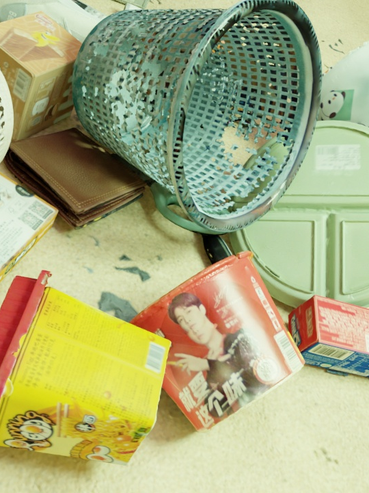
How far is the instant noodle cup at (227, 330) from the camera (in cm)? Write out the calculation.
Endpoints: (185, 281), (246, 405)
True size ≈ 11.9 cm
Size in pixels = √((246 − 185)² + (405 − 281)²) = 138 px
Focal length ≈ 630 px
Depth = focal length × true size / size in pixels = 630 × 11.9 / 138 = 54.3 cm
